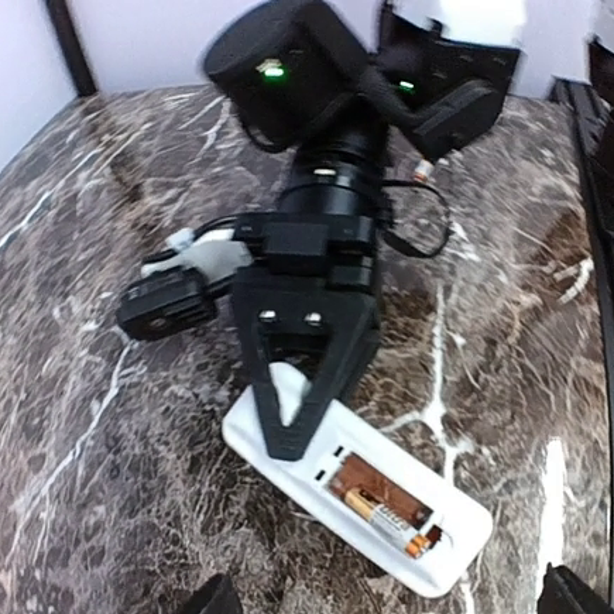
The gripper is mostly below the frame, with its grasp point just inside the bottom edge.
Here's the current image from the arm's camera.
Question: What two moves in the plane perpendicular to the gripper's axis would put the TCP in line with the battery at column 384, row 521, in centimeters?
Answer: 0.1 left; 6.4 down

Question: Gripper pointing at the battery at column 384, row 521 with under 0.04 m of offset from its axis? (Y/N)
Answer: N

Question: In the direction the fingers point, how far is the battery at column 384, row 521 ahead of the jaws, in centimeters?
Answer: 8.7

